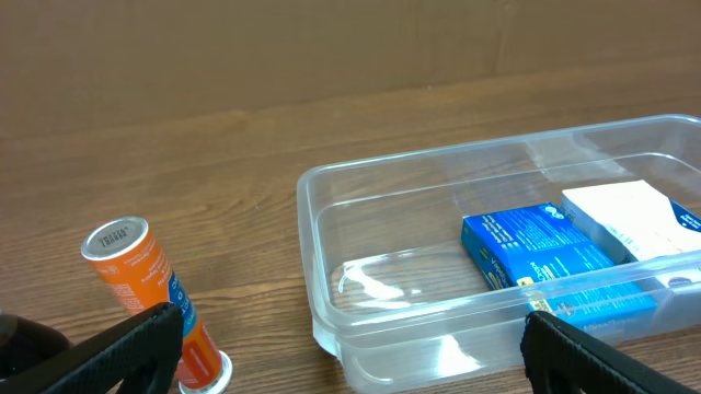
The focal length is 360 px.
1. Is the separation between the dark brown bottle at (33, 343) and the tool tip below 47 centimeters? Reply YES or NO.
YES
